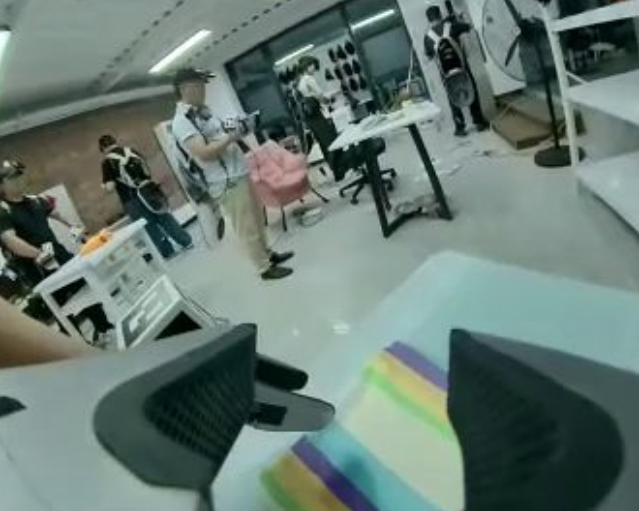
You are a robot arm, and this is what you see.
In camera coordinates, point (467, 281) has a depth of 18.3 in.
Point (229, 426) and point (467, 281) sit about 18.4 in from each other.
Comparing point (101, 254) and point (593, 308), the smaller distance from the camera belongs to point (593, 308).
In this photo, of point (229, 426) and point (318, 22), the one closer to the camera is point (229, 426).
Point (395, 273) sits 65.9 in from the camera.
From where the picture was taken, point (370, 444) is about 12.8 in away.
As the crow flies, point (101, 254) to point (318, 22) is 182.6 in.
